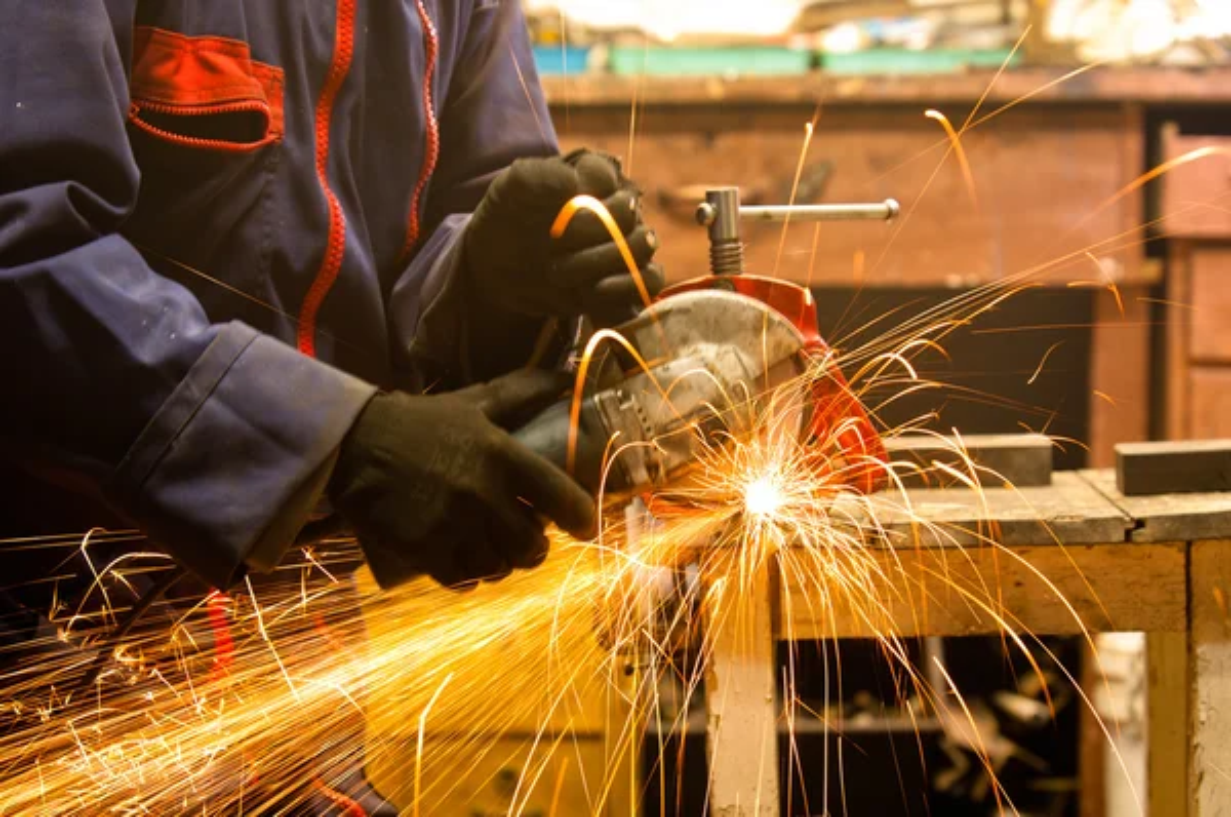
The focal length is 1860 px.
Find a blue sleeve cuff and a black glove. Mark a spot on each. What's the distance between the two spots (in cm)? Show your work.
Blue sleeve cuff: at (236, 450), depth: about 128.3 cm
Black glove: at (454, 483), depth: about 131.4 cm
Difference across the image: about 15.0 cm
Depth difference = 131.4 - 128.3 = 3.1 cm
Distance = sqrt(difference across the image^2 + depth difference^2) = sqrt(15.0^2 + 3.1^2) = 15.3 cm
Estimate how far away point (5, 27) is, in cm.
127.6
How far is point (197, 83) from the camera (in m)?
1.419
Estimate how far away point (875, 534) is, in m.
1.507
